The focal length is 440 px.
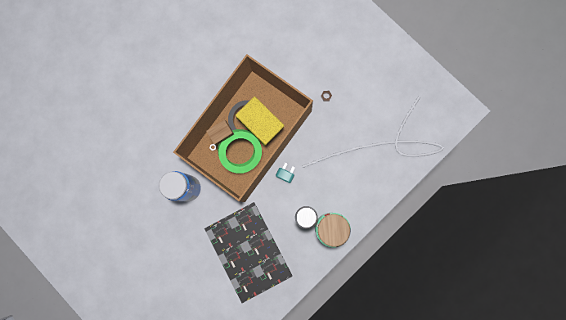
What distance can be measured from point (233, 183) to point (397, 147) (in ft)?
1.442

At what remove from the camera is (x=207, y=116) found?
1104 millimetres

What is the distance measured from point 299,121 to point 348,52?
0.258 m

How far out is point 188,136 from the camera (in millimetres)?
1072

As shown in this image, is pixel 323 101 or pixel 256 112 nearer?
pixel 256 112

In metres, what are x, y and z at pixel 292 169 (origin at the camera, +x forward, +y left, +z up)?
(1.151, -0.024, -0.024)

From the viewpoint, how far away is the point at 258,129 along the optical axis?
1103 mm

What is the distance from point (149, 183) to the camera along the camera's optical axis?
117.4cm

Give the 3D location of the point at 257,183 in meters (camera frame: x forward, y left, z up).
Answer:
(1.134, 0.067, -0.061)

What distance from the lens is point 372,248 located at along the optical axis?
6.660 feet

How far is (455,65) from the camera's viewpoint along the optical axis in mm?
2114

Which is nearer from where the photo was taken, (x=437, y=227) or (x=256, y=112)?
(x=256, y=112)

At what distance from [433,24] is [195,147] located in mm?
1497

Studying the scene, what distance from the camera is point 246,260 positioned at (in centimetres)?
112.8

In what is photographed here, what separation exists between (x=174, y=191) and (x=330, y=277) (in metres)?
1.199

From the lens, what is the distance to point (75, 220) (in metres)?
1.169

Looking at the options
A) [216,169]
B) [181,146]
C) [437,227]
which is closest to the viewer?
[181,146]
